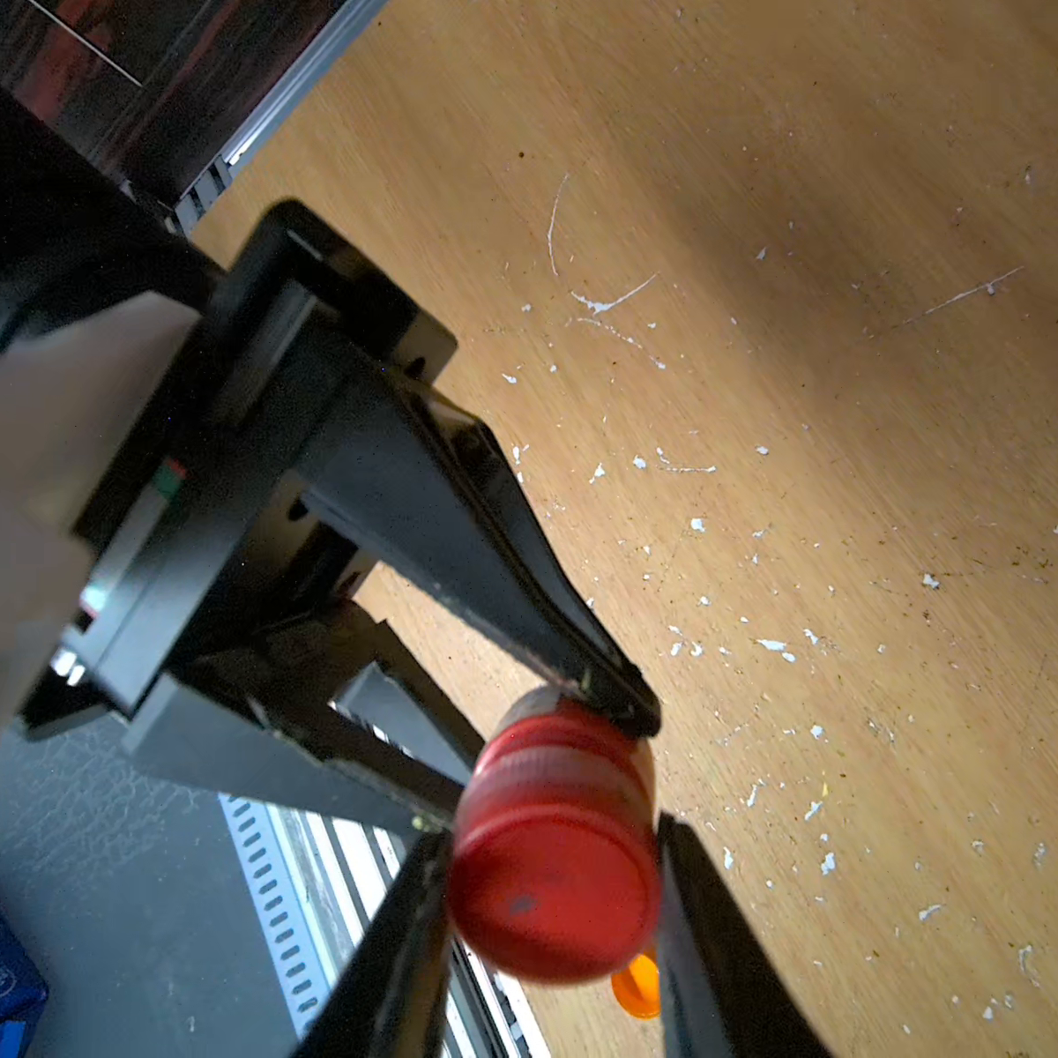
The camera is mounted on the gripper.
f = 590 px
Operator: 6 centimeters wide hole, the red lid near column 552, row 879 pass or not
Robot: yes
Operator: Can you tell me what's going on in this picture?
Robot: Two black grippers are meeting at a red-ended cylindrical object above a wood-grain surface scattered with small white flakes.
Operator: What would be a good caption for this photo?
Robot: Black grippers hold a red-ended object over a flake-strewn wooden surface.
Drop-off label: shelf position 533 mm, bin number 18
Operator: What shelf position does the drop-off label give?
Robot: The label gives a shelf position of 533 mm.
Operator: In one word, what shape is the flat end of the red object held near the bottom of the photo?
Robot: Round
